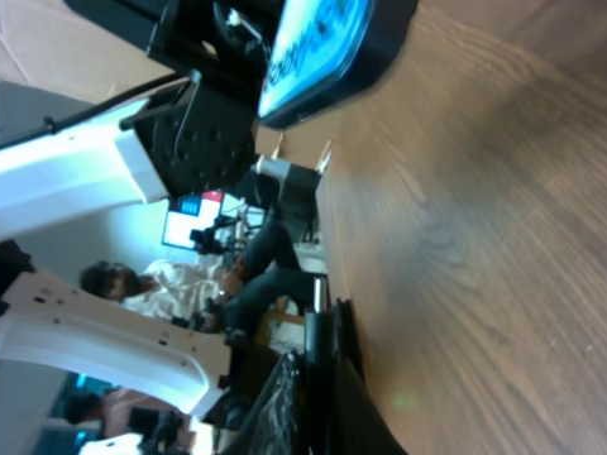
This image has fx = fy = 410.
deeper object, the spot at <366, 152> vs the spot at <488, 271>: The spot at <366, 152>
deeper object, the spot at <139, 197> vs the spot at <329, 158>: The spot at <329, 158>
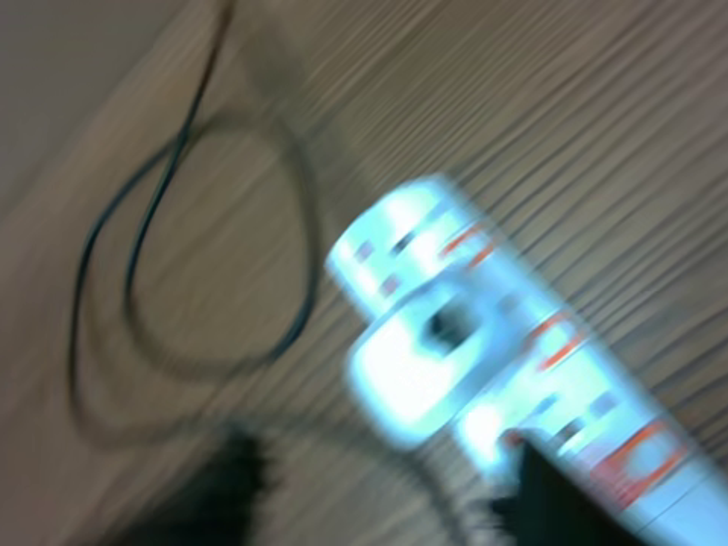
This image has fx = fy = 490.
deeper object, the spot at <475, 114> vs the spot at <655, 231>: The spot at <475, 114>
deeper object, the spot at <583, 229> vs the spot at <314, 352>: The spot at <314, 352>
